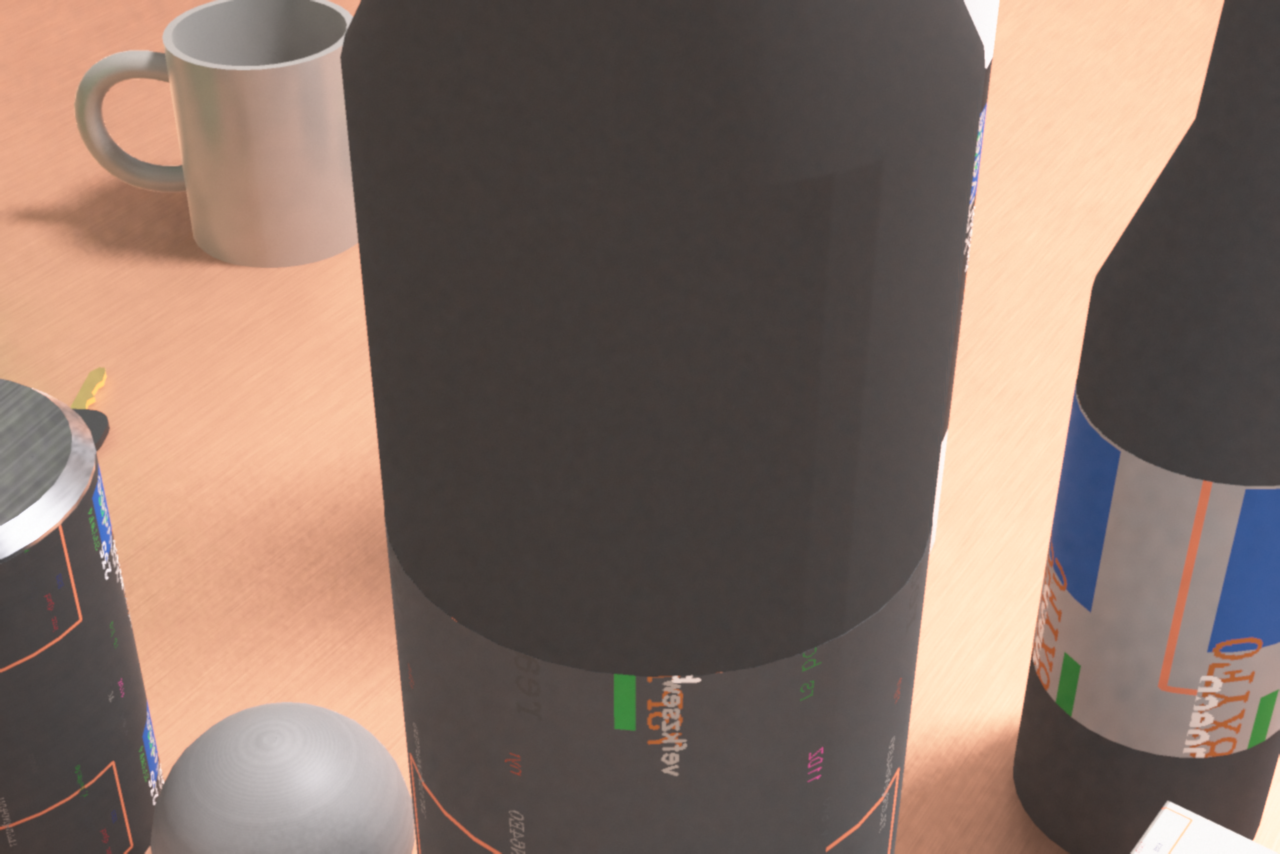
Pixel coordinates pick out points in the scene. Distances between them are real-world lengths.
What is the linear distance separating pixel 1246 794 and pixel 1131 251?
0.449ft

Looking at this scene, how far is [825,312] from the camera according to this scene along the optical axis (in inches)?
9.27

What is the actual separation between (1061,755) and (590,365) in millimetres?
236

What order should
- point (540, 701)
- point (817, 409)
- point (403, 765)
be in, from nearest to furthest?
point (817, 409)
point (540, 701)
point (403, 765)

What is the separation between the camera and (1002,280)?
65.8 centimetres

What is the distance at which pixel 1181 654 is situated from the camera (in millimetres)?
395

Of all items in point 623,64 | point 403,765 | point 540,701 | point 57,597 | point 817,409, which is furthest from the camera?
point 403,765

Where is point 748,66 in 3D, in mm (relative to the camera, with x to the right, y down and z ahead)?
(13, -42, 219)

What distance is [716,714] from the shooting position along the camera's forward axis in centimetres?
27.0

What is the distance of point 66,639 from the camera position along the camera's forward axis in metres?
0.39

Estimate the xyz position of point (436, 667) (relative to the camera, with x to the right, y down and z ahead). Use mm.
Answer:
(-31, 37, 285)

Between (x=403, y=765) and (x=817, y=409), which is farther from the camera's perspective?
(x=403, y=765)

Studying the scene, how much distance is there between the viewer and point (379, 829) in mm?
392

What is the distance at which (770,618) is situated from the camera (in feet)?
0.86

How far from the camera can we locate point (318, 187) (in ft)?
2.14

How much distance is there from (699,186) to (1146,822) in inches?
10.24

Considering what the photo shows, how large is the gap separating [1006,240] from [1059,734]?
29.2cm

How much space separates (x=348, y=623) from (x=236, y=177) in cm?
20.5

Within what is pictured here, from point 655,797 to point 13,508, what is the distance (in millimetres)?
161

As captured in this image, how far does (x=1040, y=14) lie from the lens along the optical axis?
2.800 ft

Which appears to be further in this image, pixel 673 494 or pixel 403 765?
pixel 403 765

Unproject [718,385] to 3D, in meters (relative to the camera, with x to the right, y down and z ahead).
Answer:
(0.010, -0.005, 0.237)

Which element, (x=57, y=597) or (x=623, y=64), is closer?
(x=623, y=64)
